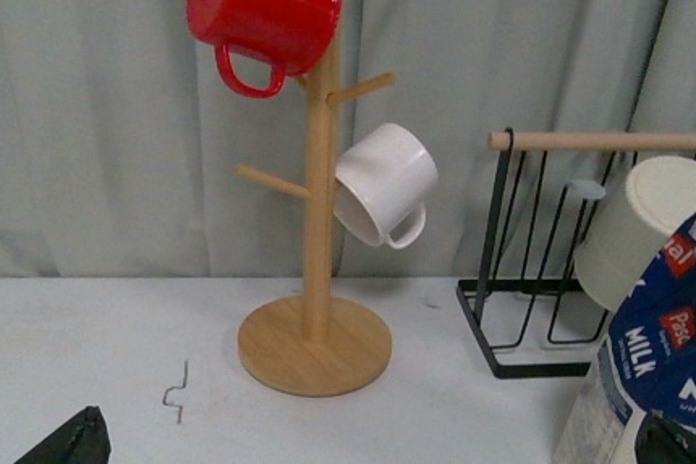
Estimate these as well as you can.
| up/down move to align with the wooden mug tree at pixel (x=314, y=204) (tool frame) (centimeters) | down: 11 |
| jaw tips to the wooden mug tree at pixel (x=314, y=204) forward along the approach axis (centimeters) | 35 |
